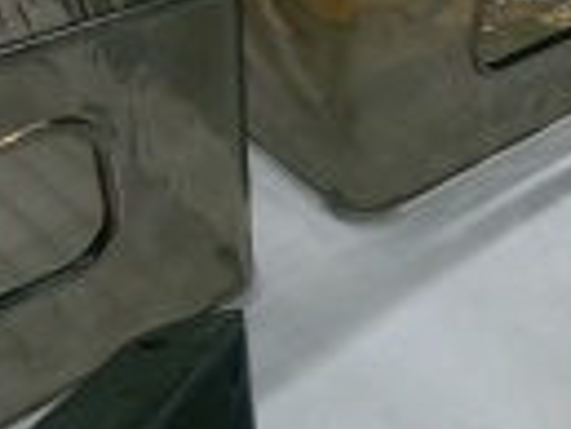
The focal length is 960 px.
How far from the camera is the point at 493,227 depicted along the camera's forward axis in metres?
0.239

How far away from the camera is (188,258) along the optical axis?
0.203 metres

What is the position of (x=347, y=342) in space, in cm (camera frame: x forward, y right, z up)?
(21.1, 1.4, -2.8)

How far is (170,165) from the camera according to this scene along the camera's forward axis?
18.6 cm

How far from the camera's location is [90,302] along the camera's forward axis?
19.1cm

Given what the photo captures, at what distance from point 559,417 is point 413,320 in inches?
1.60

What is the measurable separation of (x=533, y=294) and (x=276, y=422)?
69mm

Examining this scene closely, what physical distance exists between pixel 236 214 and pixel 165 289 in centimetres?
2.1

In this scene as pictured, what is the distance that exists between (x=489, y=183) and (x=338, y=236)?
45 mm

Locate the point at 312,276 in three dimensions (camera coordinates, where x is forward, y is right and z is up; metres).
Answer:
(0.227, 0.007, -0.014)

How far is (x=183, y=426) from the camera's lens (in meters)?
0.086

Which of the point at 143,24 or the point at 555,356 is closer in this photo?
the point at 143,24

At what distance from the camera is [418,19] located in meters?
0.211

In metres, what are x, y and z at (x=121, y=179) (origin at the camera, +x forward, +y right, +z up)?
(0.181, -0.027, 0.006)

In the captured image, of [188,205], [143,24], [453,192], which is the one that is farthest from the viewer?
[453,192]

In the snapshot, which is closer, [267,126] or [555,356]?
[555,356]

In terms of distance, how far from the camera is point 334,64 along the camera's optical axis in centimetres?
21.7

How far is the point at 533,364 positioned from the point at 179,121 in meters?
0.089

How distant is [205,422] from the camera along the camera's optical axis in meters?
0.091

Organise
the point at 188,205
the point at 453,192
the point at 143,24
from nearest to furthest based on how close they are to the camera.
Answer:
1. the point at 143,24
2. the point at 188,205
3. the point at 453,192

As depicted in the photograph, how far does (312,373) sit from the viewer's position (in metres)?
0.204

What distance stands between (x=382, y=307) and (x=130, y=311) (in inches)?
2.14
